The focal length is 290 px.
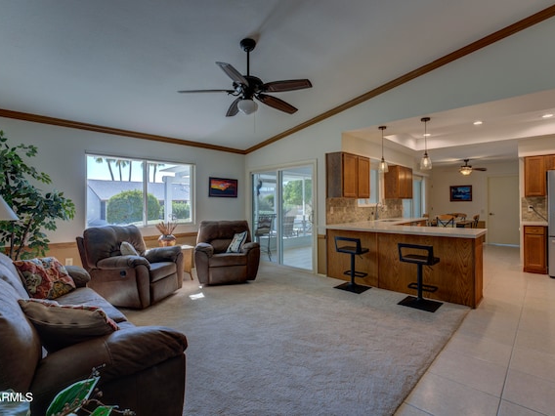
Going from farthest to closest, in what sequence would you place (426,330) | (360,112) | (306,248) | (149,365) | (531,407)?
(306,248), (360,112), (426,330), (531,407), (149,365)

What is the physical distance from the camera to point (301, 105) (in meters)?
4.58

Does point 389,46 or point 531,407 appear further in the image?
point 389,46

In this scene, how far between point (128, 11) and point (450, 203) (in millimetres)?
9859

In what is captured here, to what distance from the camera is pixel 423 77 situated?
3.95 m

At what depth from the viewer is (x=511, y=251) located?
7348 mm

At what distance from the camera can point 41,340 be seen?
1372mm

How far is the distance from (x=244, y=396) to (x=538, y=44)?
446cm

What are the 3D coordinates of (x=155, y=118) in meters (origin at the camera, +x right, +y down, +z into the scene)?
(-1.91, -1.40, 4.49)

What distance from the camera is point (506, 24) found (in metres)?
3.16

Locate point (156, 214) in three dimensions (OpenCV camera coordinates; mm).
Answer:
(-2234, 119, 5309)

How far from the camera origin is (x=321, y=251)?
5159mm

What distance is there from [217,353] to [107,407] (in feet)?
6.54

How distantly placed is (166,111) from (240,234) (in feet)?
7.40

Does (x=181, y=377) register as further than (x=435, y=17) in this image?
No

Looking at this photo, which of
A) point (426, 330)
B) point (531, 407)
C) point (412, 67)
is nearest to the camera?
point (531, 407)

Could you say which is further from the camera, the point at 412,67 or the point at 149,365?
the point at 412,67

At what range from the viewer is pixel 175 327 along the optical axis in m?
2.97

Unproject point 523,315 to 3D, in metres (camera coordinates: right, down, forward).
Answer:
(2.76, 1.21, 3.24)

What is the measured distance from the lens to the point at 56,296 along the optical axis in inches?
103

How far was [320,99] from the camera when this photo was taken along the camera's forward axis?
4.44 metres

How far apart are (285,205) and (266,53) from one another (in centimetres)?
316

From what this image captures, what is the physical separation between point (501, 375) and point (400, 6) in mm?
3262
